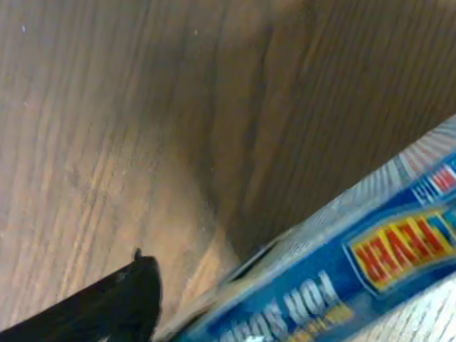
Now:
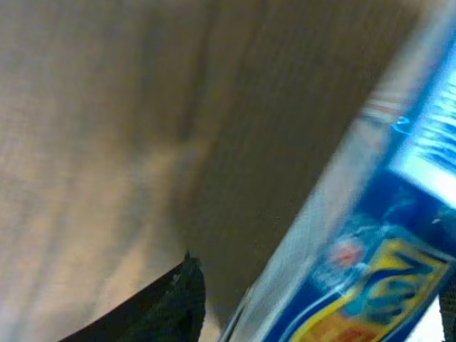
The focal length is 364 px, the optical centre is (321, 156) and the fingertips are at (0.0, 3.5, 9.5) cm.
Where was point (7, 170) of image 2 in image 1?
[98, 188]
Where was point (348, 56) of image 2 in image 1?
[393, 62]
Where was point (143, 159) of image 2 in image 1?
[213, 170]
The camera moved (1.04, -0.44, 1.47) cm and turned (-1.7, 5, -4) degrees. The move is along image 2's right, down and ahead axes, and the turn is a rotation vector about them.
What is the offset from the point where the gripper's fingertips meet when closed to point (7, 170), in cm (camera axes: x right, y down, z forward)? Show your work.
Same point in image 1: (98, 188)
Lens distortion: small
Without the rotation = (98, 188) rotated by (1.7, -5, 4) degrees = (51, 161)
Shift in x = 51 - 7 = 44 px
Pixels from centre = 51 - 321 = -270 px
Depth = (focal length * move right - pixels from centre * move ahead) / shift = (364 * 1.04 - (-270) * 1.47) / 44 = (378.56 - (-396.9)) / 44 = 775.46 / 44 = 17.6 cm
Right of the camera ≈ -15.4 cm
Down from the camera ≈ 0.7 cm
From the fingertips = (right, down, depth) - fingertips = (-15.4, 0.7, 17.6) - (0.0, 3.5, 9.5) = (-15.4, -2.8, 8.1) cm
Would closing now pinch that exact spot? no
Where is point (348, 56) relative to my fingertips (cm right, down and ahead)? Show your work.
Same point in image 1: (393, 62)
Lens distortion: small
Without the rotation = (393, 62) rotated by (1.7, -5, 4) degrees = (368, 56)
Shift in x = 368 - 348 = 20 px
Pixels from centre = 368 - 321 = 47 px
Depth = (focal length * move right - pixels from centre * move ahead) / shift = (364 * 1.04 - 47 * 1.47) / 20 = (378.56 - 69.09) / 20 = 309.47 / 20 = 15.5 cm
Right of the camera = (x - centre x) * depth / focal length = (348 - 321) * 15.5 / 364 = 1.1 cm
Down from the camera = (y - centre y) * depth / focal length = (56 - 156) * 15.5 / 364 = -4.3 cm
From the fingertips = (right, down, depth) - fingertips = (1.1, -4.3, 15.5) - (0.0, 3.5, 9.5) = (1.1, -7.8, 6.0) cm
Would closing now pinch that exact spot? no
